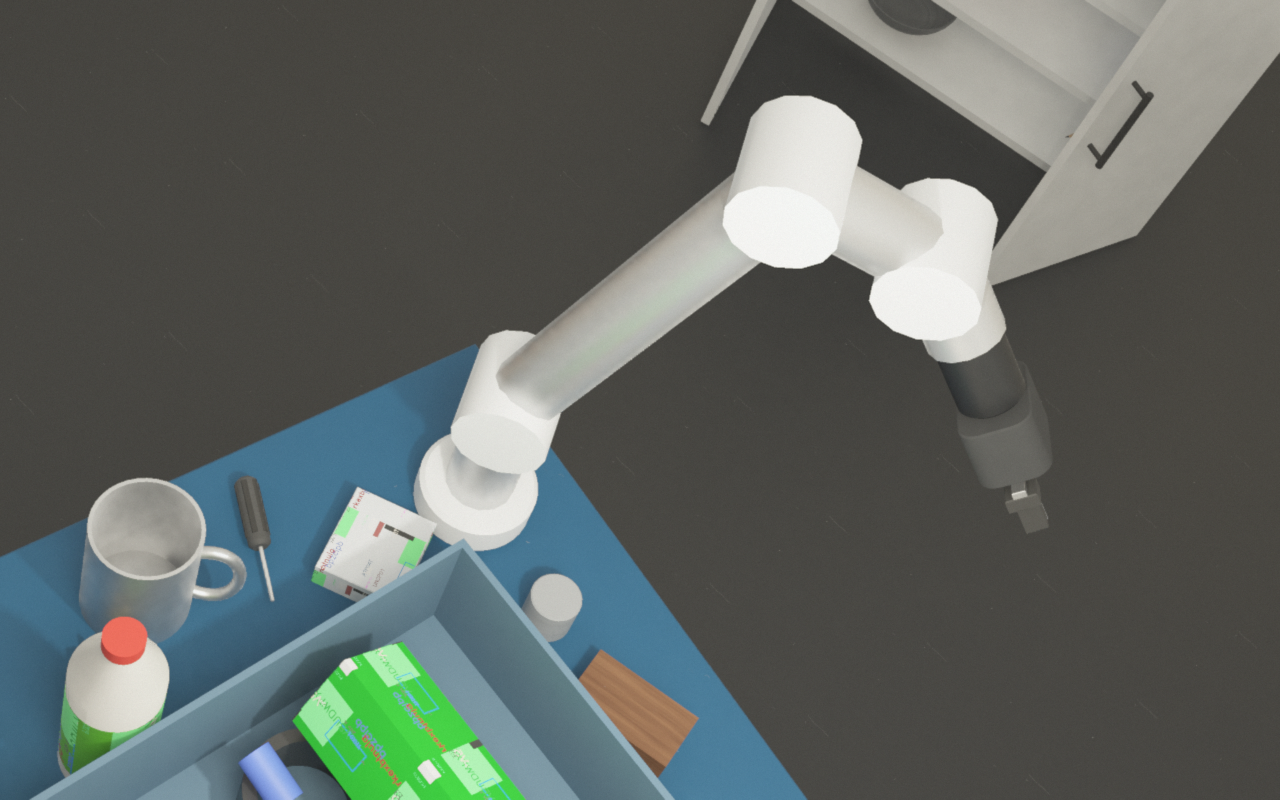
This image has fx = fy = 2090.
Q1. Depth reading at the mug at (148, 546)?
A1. Around 166 centimetres

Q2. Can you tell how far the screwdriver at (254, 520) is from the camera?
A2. Around 169 centimetres

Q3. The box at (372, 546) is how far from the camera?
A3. Around 170 centimetres

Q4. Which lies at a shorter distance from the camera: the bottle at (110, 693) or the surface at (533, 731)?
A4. The bottle at (110, 693)

